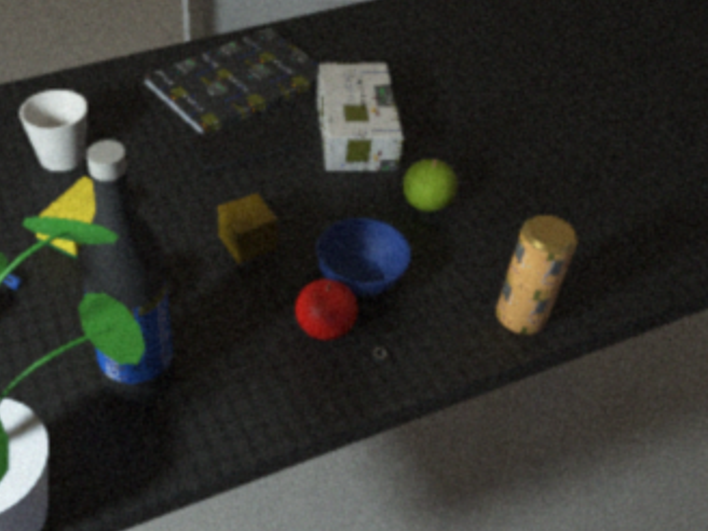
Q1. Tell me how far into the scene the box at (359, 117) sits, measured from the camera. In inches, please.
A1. 43.7 inches or so.

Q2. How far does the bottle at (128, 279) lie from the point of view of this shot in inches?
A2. The depth is 27.8 inches.

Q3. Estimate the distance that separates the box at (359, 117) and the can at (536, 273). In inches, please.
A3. About 13.7 inches, straight-line.

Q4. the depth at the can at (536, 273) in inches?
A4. It's about 34.9 inches away.

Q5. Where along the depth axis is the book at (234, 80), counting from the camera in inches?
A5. It's about 48.2 inches away.

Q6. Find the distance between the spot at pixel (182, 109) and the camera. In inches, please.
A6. I'd say 45.9 inches.

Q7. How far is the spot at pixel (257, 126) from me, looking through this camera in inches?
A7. Maybe 45.6 inches.

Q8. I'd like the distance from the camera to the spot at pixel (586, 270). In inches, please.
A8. 40.7 inches or so.

